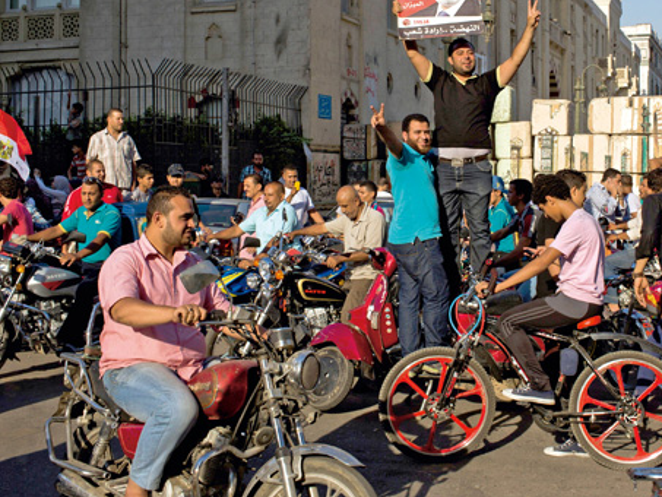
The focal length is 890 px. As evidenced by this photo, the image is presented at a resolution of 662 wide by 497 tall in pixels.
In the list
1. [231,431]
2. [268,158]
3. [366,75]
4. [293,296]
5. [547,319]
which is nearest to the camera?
[231,431]

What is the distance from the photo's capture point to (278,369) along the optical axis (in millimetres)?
3870

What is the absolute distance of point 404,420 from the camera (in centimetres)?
583

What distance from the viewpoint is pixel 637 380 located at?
5799 mm

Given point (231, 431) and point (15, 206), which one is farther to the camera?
point (15, 206)

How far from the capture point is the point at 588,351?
6106 mm

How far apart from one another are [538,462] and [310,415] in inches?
98.1

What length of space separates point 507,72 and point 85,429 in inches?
176

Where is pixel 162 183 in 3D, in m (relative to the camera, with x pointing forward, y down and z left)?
(17.53, -1.28, 3.31)

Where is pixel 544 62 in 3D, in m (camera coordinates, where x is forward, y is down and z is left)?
(49.05, -10.35, -11.85)

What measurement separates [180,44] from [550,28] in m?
31.2

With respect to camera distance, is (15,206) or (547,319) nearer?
(547,319)

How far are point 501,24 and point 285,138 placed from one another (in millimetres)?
21980

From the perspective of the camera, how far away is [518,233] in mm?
10315

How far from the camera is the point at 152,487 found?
3.87 metres

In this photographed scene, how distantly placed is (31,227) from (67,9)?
17230 mm

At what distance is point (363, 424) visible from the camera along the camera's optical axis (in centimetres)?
692

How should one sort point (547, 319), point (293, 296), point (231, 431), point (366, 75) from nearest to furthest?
point (231, 431) < point (547, 319) < point (293, 296) < point (366, 75)

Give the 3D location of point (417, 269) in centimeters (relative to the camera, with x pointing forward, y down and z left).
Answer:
(665, 16, -64)

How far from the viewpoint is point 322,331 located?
738 centimetres

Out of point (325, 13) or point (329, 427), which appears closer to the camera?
point (329, 427)

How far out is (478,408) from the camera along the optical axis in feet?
19.8
